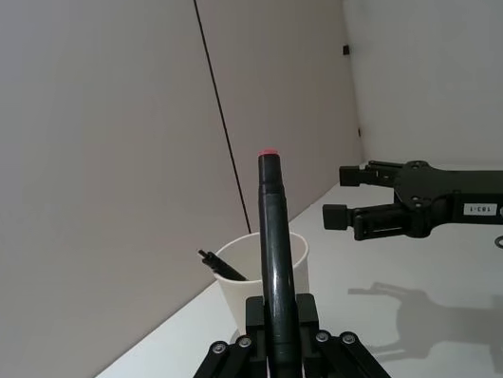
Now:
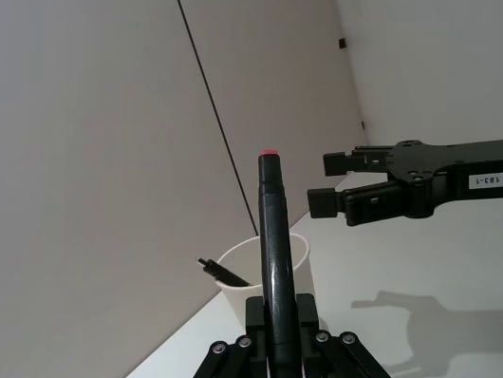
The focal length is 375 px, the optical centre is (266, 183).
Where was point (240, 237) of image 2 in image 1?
[237, 232]
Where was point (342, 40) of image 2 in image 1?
[346, 47]
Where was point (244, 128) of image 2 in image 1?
[245, 125]
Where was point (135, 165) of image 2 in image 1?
[137, 152]
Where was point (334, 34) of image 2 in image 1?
[338, 41]
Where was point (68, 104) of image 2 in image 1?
[76, 85]
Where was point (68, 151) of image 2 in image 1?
[72, 132]
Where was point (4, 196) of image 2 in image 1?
[5, 171]
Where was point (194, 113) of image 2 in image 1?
[198, 105]
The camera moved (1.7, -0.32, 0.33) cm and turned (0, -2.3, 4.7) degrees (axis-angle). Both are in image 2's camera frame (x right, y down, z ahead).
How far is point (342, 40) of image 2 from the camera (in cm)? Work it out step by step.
Match in image 1: (346, 47)
Lens distortion: small
Corrected for the turn = (346, 47) rotated by (0, 2.3, -4.7) degrees = (350, 39)
Shift in x = 350 - 342 = 8 px, too small to triangulate
Depth by eye ~ 74.1 cm
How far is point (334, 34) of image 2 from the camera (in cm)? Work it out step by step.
Match in image 1: (338, 41)
Lens distortion: small
Corrected for the turn = (338, 41) rotated by (0, 2.3, -4.7) degrees = (342, 34)
Shift in x = 342 - 334 = 8 px, too small to triangulate
Depth by eye ~ 72.0 cm
